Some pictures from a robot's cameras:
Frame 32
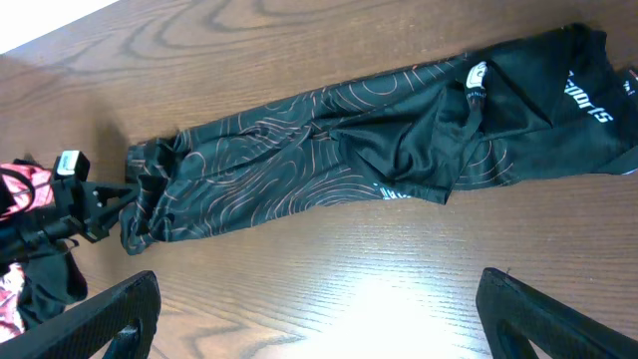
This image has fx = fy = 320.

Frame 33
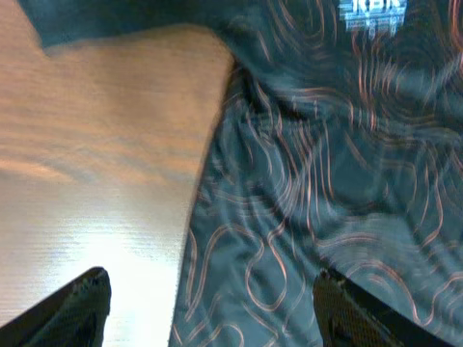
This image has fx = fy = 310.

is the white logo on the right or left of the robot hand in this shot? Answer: Right
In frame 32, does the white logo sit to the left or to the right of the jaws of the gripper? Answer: Right
